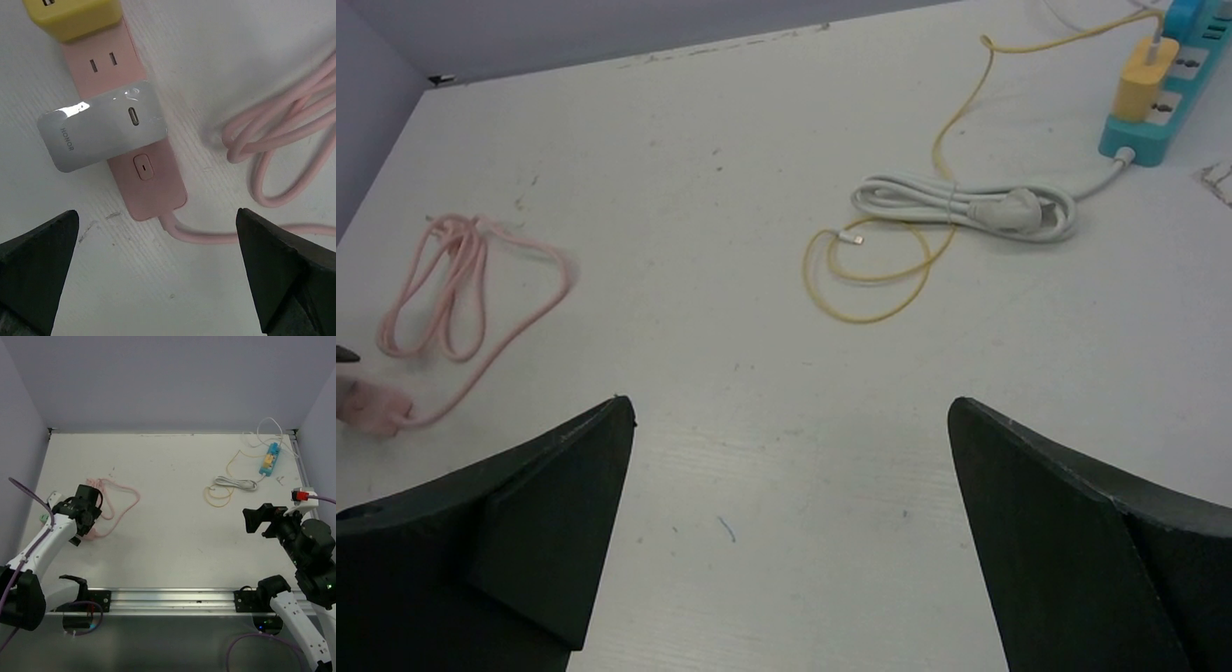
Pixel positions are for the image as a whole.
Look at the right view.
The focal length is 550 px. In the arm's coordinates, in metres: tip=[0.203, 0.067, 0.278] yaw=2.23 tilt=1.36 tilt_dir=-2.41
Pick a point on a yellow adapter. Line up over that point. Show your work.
Yellow adapter: pixel (1148, 67)
Spot straight below the gripper: (913, 541)
Gap right in the picture ≈ 0.208 m
Gap up in the picture ≈ 0.307 m
Picture right, in the arm's axes = (cos(yaw), sin(yaw)) = (cos(2.23), sin(2.23)) = (-0.612, 0.790)
Picture up, in the arm's axes = (-sin(yaw), cos(yaw)) = (-0.790, -0.612)
Move = gap right × picture right + gap up × picture up = 0.208 × (-0.612, 0.790) + 0.307 × (-0.790, -0.612) = (-0.370, -0.024) m
New position = tip + move = (0.203, 0.067) + (-0.370, -0.024) = (-0.167, 0.043) m
Distance to move = √((-0.370)² + (-0.024)²) = 0.371 m
Lined up already (within 0.02 m)? 0.371 ≥ 0.02, so no
